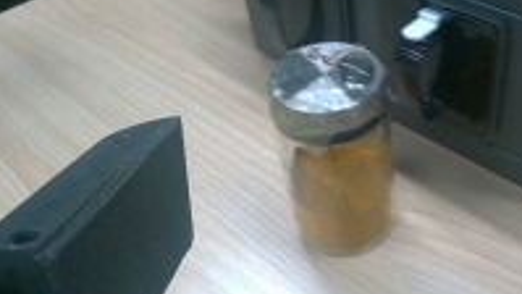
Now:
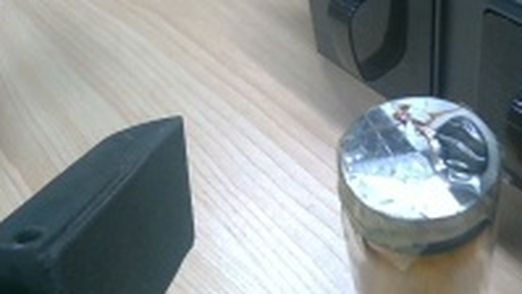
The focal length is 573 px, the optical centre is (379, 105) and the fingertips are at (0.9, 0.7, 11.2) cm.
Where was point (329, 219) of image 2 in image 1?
[270, 169]
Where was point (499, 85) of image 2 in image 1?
[390, 39]
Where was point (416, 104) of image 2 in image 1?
[324, 46]
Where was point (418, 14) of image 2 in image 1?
out of view
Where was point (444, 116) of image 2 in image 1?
[344, 52]
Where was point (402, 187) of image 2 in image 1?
[313, 95]
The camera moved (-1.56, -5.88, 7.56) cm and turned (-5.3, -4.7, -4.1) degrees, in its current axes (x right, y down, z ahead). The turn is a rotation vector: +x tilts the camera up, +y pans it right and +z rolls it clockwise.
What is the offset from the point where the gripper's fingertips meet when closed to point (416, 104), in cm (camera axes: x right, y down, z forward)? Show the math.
In image 1: (324, 46)
Lens distortion: small
Corrected for the turn = (324, 46) rotated by (5.3, 4.7, 4.1) degrees = (377, -10)
Parallax in y = -10 - 104 = -114 px
Pixels from centre = -10 - 105 = -115 px
Depth = (focal length · move down - pixels from centre · move ahead) / parallax = (573 · (-5.88) - (-115) · 7.56) / (-114) = (-3369.24 - (-869.4)) / (-114) = -2499.84 / (-114) = 21.9 cm
Right of the camera = (x - centre x) · depth / focal length = (416 - 379) · 21.9 / 573 = 1.4 cm
Down from the camera = (y - centre y) · depth / focal length = (104 - 105) · 21.9 / 573 = 0.0 cm
From the fingertips = (right, down, depth) - fingertips = (1.4, 0.0, 21.9) - (0.9, 0.7, 11.2) = (0.5, -0.7, 10.7) cm
Is that point where the fingertips would close? no
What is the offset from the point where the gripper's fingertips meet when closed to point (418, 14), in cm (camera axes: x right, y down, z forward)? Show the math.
In image 1: out of view, so can't triangulate
Estimated depth ≈ 29.3 cm
Right of the camera = (x - centre x) · depth / focal length = (418 - 379) · 29.3 / 573 = 2.0 cm
Down from the camera = (y - centre y) · depth / focal length = (14 - 105) · 29.3 / 573 = -4.7 cm
From the fingertips = (right, down, depth) - fingertips = (2.0, -4.7, 29.3) - (0.9, 0.7, 11.2) = (1.1, -5.4, 18.1) cm
Is that point where the fingertips would close? no
